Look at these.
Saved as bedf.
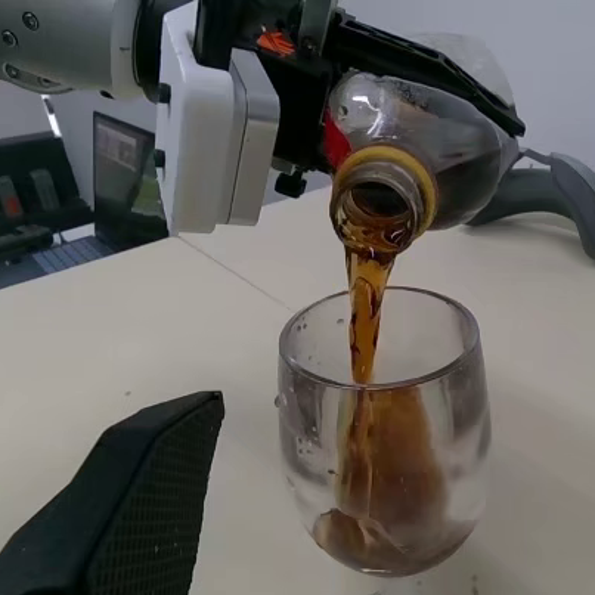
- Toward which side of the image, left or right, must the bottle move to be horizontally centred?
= left
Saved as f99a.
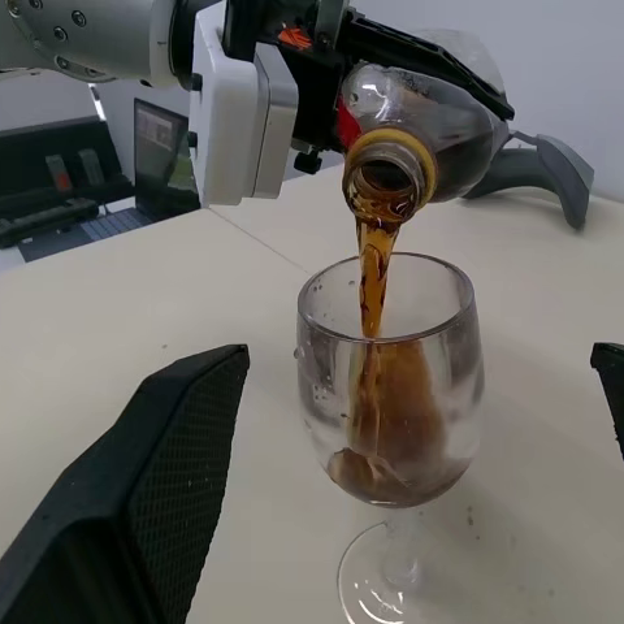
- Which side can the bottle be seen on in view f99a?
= right
